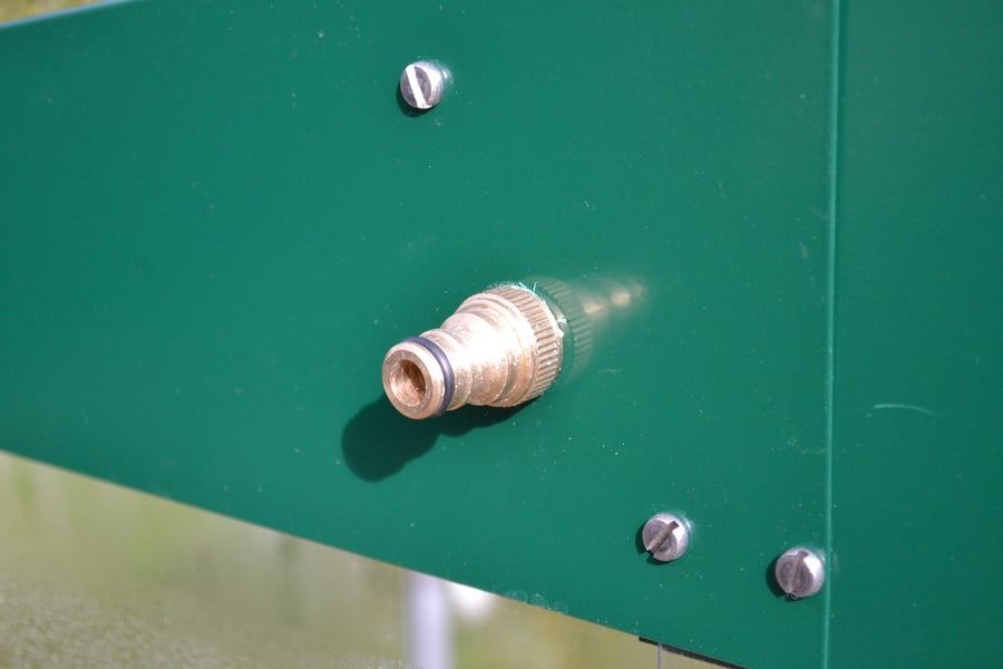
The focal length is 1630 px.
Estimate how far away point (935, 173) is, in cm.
29.5
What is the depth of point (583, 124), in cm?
33.2
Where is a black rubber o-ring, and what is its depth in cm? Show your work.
Pixel: (442, 366)
Opposite edges: (424, 337), (451, 400)
Size in pixels = sqrt((451 - 424)^2 + (400 - 337)^2) = 69 px
Physical size ≈ 1.4 cm
Depth = focal length * physical size / size in pixels = 1630 * 1.4 / 69 = 33.1 cm
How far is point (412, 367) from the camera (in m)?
0.33
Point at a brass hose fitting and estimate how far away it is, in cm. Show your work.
Pixel: (477, 357)
Opposite edges: (386, 390), (557, 323)
Size in pixels = sqrt((557 - 386)^2 + (390 - 323)^2) = 184 px
Physical size ≈ 3.8 cm
Depth = focal length * physical size / size in pixels = 1630 * 3.8 / 184 = 33.7 cm
